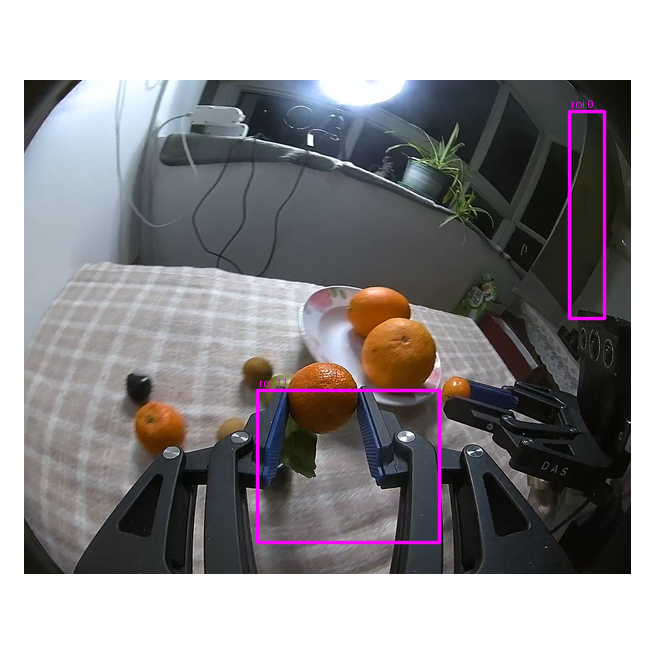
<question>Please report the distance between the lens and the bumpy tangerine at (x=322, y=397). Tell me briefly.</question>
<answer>It's about 10.6 cm away.</answer>
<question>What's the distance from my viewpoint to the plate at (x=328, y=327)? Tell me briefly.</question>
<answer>It's 27.0 cm away.</answer>
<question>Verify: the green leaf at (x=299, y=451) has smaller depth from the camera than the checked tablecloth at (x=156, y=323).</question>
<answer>Yes.</answer>
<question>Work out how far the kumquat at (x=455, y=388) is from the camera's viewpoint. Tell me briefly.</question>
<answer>The depth is 15.3 cm.</answer>
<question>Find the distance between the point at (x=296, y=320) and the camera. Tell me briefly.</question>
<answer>About 28.1 cm from the camera.</answer>
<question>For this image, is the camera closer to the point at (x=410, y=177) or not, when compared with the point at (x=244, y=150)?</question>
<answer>No.</answer>
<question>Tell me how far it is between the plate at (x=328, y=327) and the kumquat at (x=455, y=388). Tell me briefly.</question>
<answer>That's roughly 15.8 cm.</answer>
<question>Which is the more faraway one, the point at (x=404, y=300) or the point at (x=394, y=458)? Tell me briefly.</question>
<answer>The point at (x=404, y=300) is the more distant one.</answer>
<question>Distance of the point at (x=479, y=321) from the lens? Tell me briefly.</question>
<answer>I'd say 82.5 cm.</answer>
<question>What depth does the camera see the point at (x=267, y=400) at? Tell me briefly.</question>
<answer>Roughly 17.7 cm from the viewpoint.</answer>
